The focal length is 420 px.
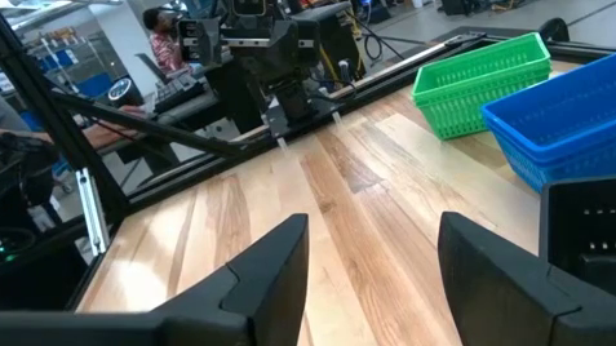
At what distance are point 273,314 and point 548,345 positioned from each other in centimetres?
4.2

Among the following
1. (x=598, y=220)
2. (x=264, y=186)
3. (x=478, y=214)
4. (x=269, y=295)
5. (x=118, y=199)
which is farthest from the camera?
(x=118, y=199)

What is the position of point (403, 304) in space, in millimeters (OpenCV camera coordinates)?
(75, 102, 324)

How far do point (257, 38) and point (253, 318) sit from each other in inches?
22.19

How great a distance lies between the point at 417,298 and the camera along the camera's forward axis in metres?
0.32

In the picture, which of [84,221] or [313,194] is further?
[84,221]

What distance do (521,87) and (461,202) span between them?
0.567 feet

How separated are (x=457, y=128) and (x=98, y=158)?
0.60 meters

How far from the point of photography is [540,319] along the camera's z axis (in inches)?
2.37

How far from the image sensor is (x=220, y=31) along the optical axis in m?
0.57

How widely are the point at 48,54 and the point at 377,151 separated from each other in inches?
146.53

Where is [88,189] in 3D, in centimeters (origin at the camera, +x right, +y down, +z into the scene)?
(-36.5, 2.6, 72.2)

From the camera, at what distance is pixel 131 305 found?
1.631ft

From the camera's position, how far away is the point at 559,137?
409 mm

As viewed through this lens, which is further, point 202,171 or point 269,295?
point 202,171

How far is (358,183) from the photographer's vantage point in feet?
1.73

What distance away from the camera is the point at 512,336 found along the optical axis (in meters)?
0.07

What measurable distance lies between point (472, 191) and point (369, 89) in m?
0.42

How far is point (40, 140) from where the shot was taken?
29.24 inches

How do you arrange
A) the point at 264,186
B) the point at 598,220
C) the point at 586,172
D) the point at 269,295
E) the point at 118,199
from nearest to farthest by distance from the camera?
the point at 269,295 < the point at 598,220 < the point at 586,172 < the point at 264,186 < the point at 118,199

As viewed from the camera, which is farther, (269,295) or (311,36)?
(311,36)

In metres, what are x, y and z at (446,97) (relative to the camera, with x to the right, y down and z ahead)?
(0.168, -0.092, 0.495)

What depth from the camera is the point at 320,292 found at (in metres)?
0.38
